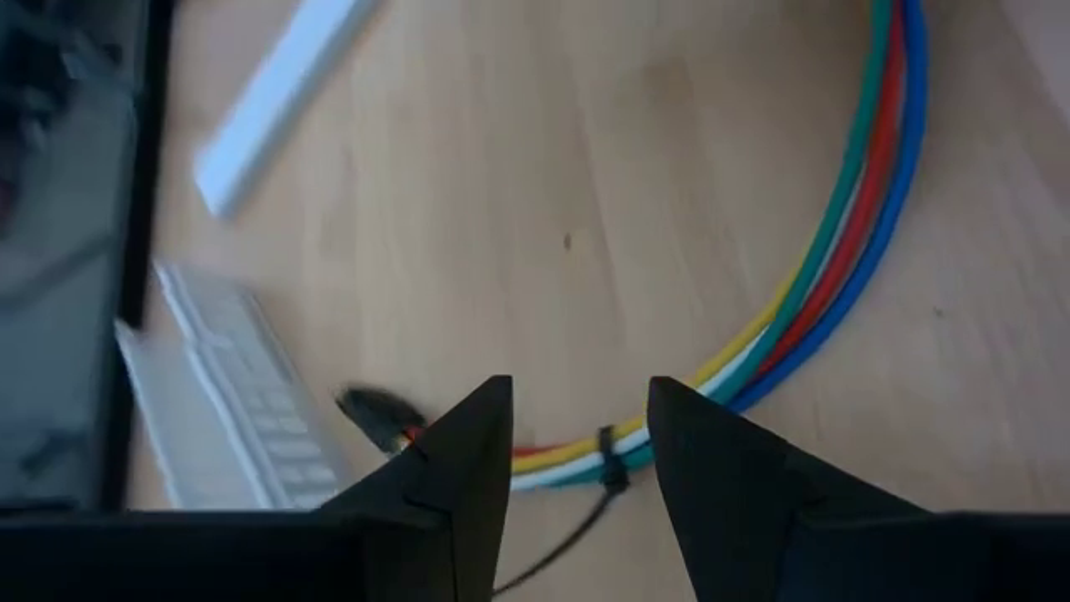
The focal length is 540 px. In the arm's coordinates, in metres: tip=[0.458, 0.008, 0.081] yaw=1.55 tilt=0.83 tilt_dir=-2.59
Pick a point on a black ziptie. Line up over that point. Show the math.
Black ziptie: at (614, 455)
Where the gripper would land: (688, 429)
Gap right in the picture: about -0.024 m
Gap up in the picture: about -0.006 m
Picture right, in the arm's axes = (cos(yaw), sin(yaw)) = (cos(1.55), sin(1.55)) = (0.021, 1.000)
Picture up, in the arm's axes = (-sin(yaw), cos(yaw)) = (-1.000, 0.021)
Move = gap right * picture right + gap up * picture up = -0.024 * (0.021, 1.000) + (-0.006) * (-1.000, 0.021) = (0.005, -0.024) m
New position = tip + move = (0.458, 0.008) + (0.005, -0.024) = (0.463, -0.016) m
Length of the move = sqrt(0.005^2 + (-0.024)^2) = 0.025 m
Already lined up (within 0.02 m)? 0.025 >= 0.02, so no
